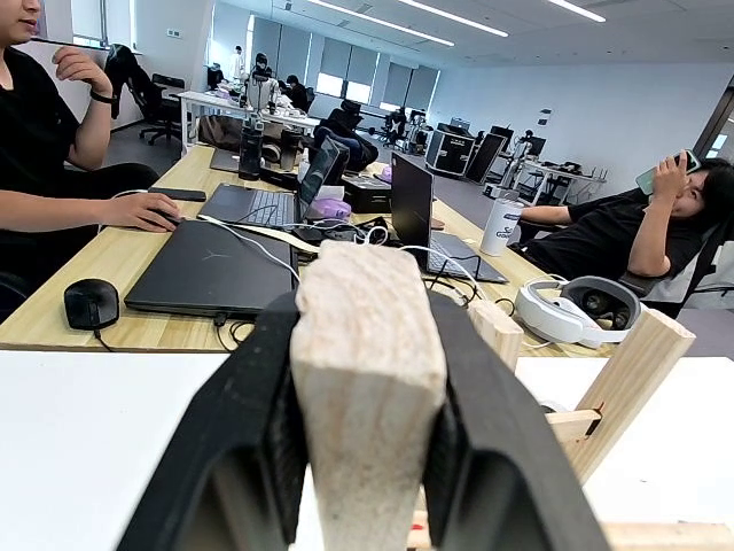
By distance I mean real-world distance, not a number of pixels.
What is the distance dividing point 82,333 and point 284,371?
1.796 feet

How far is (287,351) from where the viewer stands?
6.5cm

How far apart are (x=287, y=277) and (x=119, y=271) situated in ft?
0.934

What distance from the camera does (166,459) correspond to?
52 millimetres

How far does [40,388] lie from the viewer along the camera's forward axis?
1.255ft

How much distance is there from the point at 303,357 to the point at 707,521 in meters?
0.592

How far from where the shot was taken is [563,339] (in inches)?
26.34

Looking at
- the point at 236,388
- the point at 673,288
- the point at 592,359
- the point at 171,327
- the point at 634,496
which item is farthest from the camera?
the point at 673,288

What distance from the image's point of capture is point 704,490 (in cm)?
43.8

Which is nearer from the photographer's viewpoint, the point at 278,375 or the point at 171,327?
the point at 278,375

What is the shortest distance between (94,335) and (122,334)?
0.102ft

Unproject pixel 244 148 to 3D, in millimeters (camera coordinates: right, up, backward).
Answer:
(-422, 480, -1237)

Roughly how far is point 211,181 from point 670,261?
1.576m

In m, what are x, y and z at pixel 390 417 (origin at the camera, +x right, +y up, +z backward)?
(0.005, -0.024, -0.062)

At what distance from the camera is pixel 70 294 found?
466 millimetres

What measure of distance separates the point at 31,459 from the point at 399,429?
16.68 inches

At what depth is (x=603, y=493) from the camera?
40.7 cm

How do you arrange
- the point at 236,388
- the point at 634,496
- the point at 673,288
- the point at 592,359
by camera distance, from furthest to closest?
the point at 673,288, the point at 592,359, the point at 634,496, the point at 236,388

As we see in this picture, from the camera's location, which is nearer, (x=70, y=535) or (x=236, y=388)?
(x=236, y=388)

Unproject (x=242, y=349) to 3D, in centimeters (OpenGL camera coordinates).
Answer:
(-2.3, -1.2, -6.6)

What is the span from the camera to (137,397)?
0.398 meters

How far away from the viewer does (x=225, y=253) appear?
0.713 metres

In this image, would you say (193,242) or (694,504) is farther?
(193,242)
